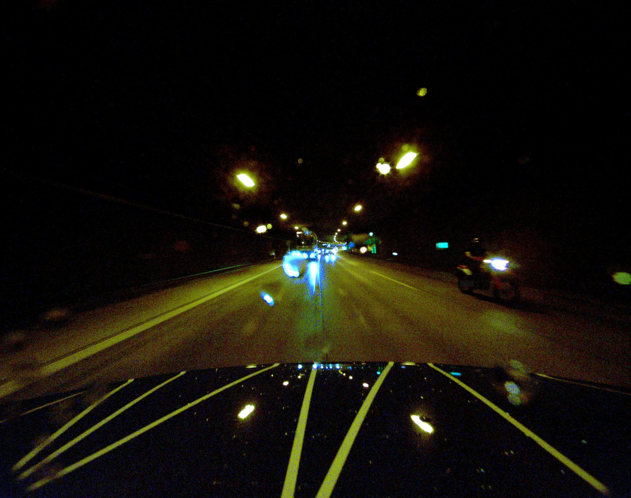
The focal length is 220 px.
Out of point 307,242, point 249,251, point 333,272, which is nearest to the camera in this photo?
point 333,272

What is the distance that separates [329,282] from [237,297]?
183 inches

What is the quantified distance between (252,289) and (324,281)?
139 inches

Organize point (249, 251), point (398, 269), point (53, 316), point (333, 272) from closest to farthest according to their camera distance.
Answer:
point (53, 316)
point (333, 272)
point (398, 269)
point (249, 251)

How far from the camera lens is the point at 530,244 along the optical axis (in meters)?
8.90

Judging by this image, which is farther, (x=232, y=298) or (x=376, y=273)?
(x=376, y=273)

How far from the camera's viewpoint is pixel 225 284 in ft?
36.3

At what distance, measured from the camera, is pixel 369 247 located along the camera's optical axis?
1515 inches

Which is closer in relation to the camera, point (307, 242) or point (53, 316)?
point (53, 316)

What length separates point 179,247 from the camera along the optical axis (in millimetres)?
12182

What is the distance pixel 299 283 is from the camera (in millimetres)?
10888

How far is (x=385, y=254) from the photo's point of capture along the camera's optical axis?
28.7 meters

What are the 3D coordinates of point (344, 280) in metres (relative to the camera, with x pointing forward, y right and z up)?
(11.82, 1.50, -1.52)

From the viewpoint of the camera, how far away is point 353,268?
18.0 metres

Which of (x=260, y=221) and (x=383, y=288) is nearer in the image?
(x=383, y=288)

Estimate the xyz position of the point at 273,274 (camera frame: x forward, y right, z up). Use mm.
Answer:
(15216, -2989, -1557)

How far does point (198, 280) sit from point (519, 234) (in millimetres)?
15423

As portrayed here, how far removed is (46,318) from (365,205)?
1721cm

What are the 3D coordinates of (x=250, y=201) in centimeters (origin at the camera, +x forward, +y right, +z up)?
(1433, -427, 322)

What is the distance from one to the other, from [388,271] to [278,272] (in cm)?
787

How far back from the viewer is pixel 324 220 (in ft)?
85.9

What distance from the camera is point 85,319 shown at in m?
5.86

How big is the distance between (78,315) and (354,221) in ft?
88.0
